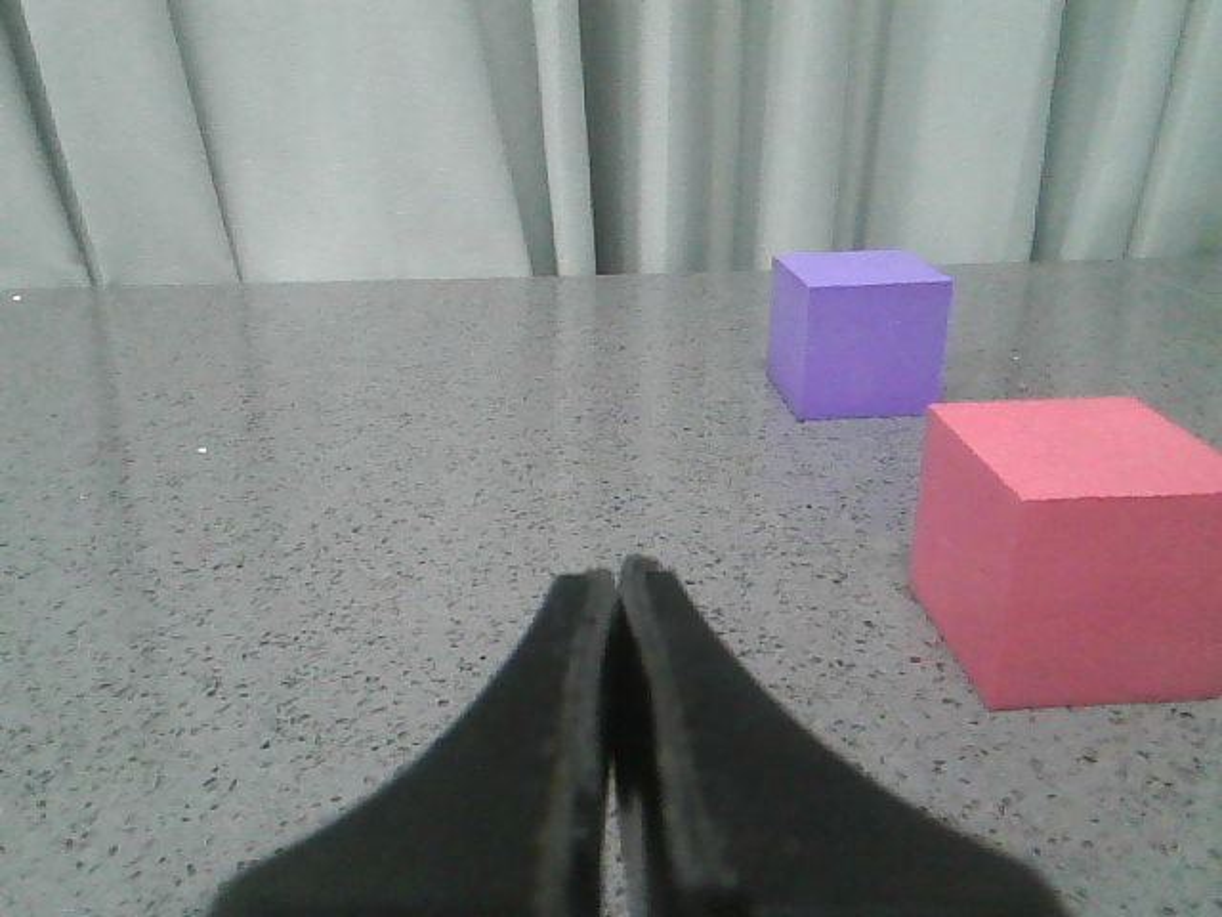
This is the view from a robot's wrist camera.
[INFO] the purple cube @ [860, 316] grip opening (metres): 0.078
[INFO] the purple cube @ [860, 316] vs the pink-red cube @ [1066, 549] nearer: pink-red cube
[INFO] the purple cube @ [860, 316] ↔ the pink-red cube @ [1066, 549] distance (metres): 0.185
